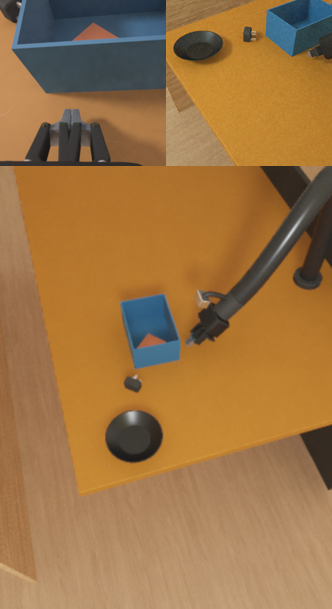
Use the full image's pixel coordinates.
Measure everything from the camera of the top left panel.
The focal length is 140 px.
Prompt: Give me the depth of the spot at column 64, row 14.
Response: 22.0 centimetres

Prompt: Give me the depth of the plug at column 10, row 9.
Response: 21.0 centimetres

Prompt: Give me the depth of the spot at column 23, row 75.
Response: 19.0 centimetres

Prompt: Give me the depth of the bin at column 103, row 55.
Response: 10.8 centimetres

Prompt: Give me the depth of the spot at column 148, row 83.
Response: 15.9 centimetres

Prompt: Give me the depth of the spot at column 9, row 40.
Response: 21.8 centimetres

